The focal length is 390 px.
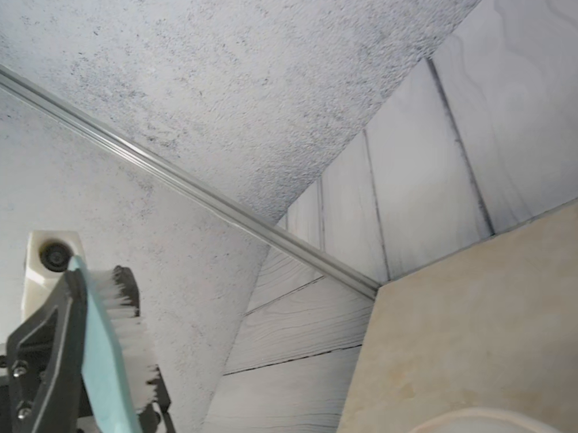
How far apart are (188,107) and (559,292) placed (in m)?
0.70

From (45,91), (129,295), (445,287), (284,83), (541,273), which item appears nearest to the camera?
(129,295)

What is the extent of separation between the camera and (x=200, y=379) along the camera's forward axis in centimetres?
84.7

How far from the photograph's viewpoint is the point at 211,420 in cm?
85.9

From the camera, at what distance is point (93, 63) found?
0.82m

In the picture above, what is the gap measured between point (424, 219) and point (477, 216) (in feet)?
0.22

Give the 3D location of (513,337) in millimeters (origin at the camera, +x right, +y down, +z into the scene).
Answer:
(238, 129, 498)

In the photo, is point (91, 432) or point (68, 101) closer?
point (91, 432)

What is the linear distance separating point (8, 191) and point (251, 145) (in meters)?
0.56

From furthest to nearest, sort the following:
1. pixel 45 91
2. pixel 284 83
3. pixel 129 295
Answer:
pixel 45 91, pixel 284 83, pixel 129 295

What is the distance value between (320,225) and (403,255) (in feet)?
0.65

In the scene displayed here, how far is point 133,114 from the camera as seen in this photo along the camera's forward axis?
915mm

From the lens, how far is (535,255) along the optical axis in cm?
53.5

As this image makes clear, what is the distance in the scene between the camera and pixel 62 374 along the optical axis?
129 mm

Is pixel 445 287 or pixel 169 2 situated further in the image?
pixel 169 2

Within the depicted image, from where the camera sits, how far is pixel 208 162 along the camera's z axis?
3.204 ft

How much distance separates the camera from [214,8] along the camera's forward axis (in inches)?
26.72

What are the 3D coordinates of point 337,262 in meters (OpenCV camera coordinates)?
(0.084, 0.085, 0.785)

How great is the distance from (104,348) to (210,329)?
0.82 meters

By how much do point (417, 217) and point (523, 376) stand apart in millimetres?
265

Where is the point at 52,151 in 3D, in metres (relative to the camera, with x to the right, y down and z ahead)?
(-0.567, -0.154, 0.850)

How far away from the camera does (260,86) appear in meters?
0.79

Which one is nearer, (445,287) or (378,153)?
(445,287)
